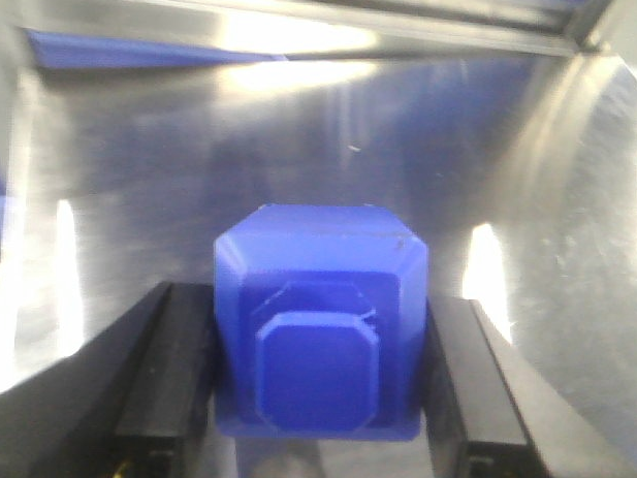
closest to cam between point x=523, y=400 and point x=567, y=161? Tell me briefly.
Measured from the camera, the closer of point x=523, y=400 and point x=567, y=161 is point x=523, y=400.
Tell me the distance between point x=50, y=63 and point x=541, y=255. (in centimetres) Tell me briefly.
A straight line from point x=50, y=63 to point x=541, y=255 would be 41.9 centimetres long.
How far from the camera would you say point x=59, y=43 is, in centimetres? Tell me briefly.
The z-distance from the camera to point x=59, y=43 is 39.1 centimetres.
